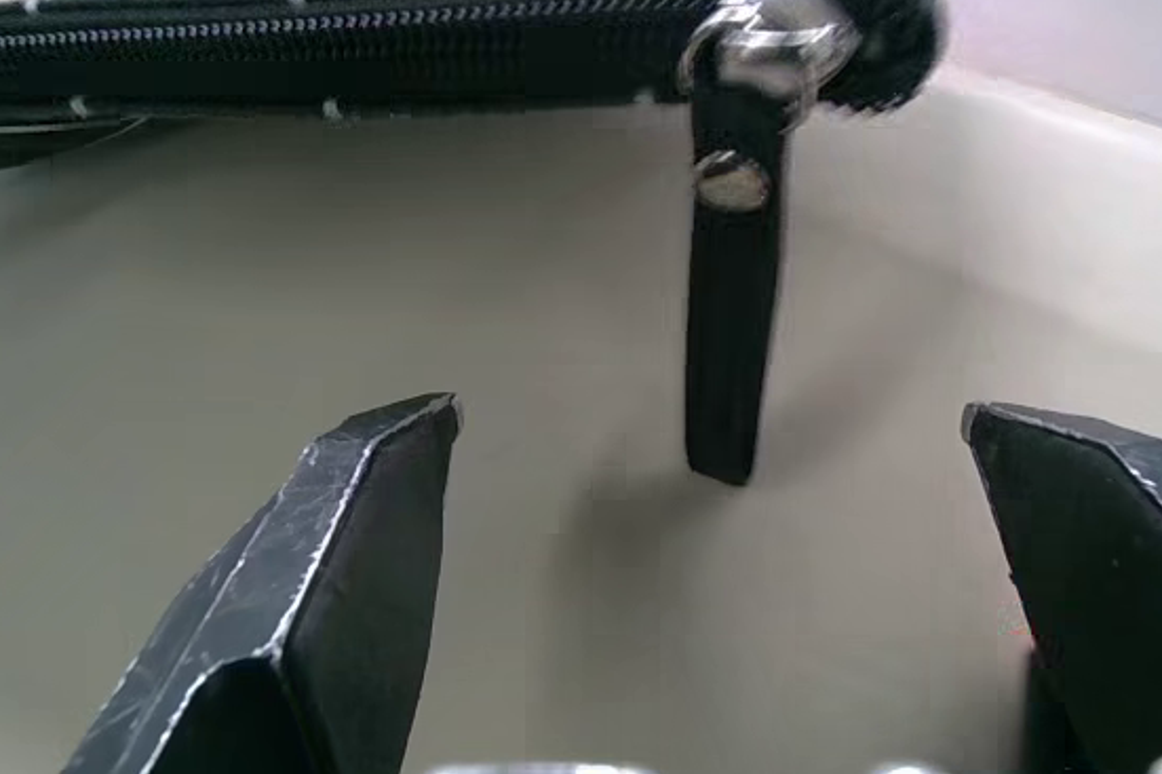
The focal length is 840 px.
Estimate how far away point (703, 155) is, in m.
0.090
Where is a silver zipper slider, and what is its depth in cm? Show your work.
Pixel: (779, 36)
Edges: (716, 10), (818, 89)
Size in pixels = sqrt((818 - 716)^2 + (89 - 10)^2) = 129 px
Actual size ≈ 1.3 cm
Depth = focal length * actual size / size in pixels = 840 * 1.3 / 129 = 8.5 cm
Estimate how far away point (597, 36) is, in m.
0.088
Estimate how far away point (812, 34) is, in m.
0.082
